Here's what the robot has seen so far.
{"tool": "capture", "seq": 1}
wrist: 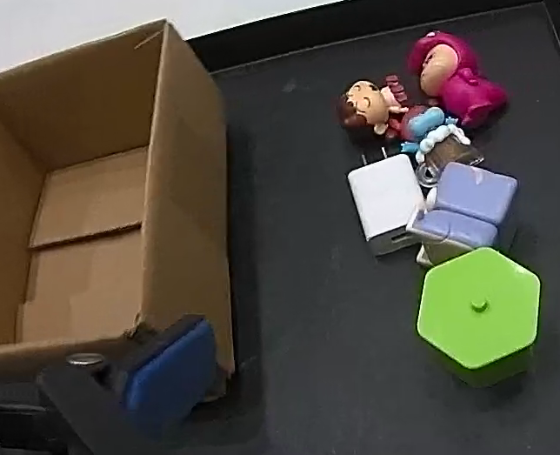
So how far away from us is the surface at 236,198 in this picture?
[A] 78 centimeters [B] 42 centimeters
[B]

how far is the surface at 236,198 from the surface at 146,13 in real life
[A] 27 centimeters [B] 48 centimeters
[A]

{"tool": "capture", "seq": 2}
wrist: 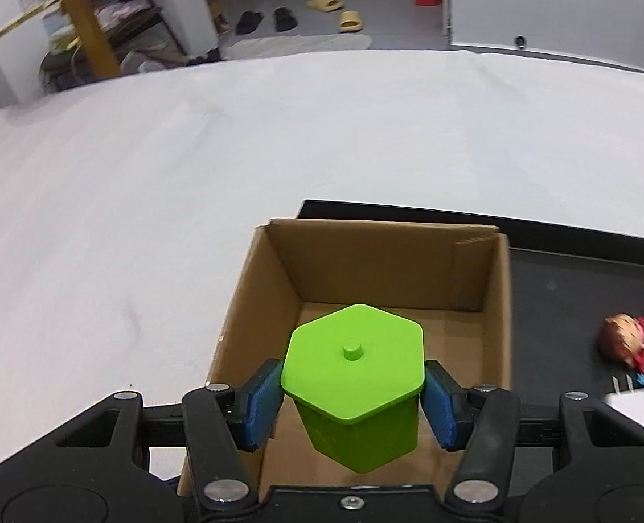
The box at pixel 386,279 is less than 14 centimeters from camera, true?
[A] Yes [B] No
[B]

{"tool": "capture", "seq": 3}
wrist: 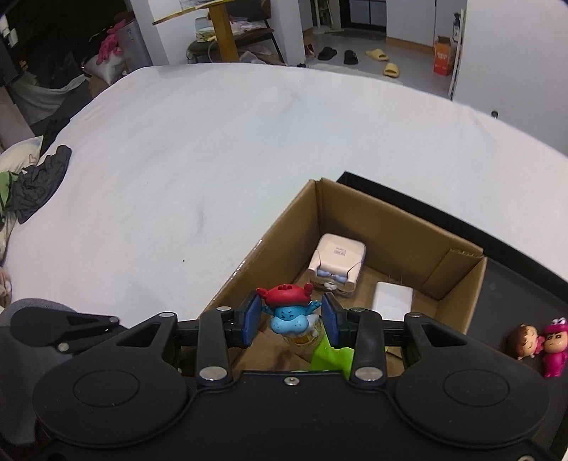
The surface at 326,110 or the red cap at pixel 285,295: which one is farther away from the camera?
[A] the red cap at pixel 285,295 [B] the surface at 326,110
[B]

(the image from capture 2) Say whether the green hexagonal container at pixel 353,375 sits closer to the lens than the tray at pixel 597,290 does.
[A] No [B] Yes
[B]

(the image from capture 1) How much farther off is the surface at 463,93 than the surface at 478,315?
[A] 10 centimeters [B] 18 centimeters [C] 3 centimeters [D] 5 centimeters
[A]

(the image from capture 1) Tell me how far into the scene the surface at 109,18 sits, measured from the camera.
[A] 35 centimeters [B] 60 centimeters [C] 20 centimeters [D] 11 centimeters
[B]

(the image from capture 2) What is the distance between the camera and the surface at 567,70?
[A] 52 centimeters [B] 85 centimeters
[A]

